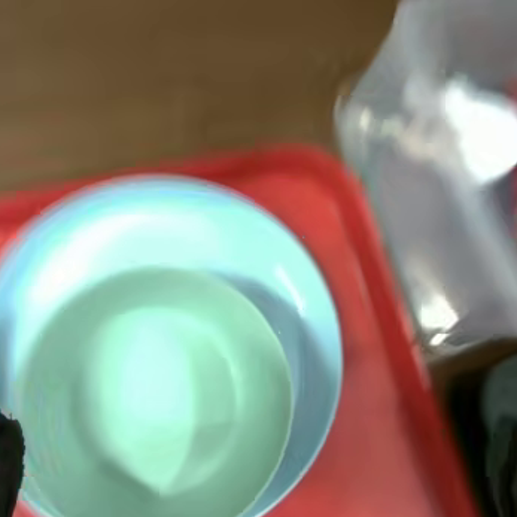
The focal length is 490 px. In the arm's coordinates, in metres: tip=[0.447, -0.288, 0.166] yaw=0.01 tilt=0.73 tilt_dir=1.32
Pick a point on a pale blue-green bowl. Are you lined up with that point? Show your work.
Pale blue-green bowl: at (151, 371)
Where the gripper would land if lowered straight down: (180, 408)
Error right in the picture ~ -0.017 m
Error up in the picture ~ 0.019 m
Picture right, in the arm's axes = (cos(yaw), sin(yaw)) = (cos(0.01), sin(0.01)) = (1.000, 0.010)
Picture up, in the arm's axes = (-sin(yaw), cos(yaw)) = (-0.010, 1.000)
Move = error right * picture right + error up * picture up = -0.017 * (1.000, 0.010) + 0.019 * (-0.010, 1.000) = (-0.017, 0.019) m
Goal = tip + move = (0.447, -0.288) + (-0.017, 0.019) = (0.430, -0.269) m
Distance to move = sqrt((-0.017)**2 + 0.019**2) = 0.025 m
Lined up (within 0.02 m)? 0.025 >= 0.02, so no
